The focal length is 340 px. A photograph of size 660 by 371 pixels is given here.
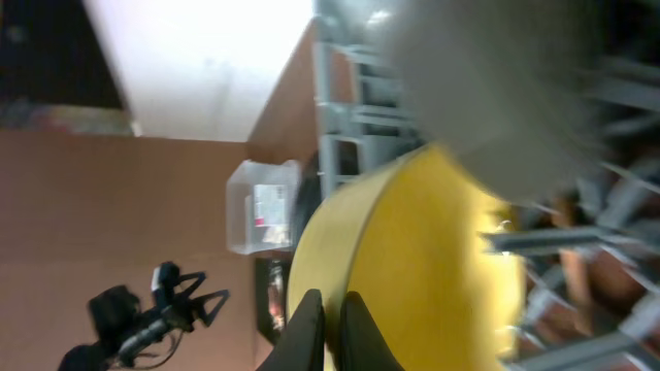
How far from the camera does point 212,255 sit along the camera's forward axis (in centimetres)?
114.3

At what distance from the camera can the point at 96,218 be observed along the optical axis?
1.019m

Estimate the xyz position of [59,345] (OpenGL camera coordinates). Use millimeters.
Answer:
(-747, -450, -926)

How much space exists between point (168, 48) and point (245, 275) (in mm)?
766

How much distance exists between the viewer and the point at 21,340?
2.934 feet

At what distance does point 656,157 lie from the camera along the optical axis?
0.157 meters

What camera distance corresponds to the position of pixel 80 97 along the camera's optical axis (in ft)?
2.875

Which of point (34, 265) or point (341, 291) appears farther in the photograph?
point (34, 265)

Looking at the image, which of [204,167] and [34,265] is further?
[204,167]

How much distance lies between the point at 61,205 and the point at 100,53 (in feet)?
1.761

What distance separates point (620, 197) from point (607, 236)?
21 mm

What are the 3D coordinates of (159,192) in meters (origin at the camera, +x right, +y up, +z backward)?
(-0.559, -0.026, -1.111)

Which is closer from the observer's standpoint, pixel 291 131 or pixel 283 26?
pixel 283 26

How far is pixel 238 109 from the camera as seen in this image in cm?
101.5

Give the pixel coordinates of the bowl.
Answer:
[423,247]

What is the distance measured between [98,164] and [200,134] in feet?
1.064

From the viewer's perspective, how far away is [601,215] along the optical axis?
17.5 centimetres

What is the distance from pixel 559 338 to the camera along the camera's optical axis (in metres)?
0.204
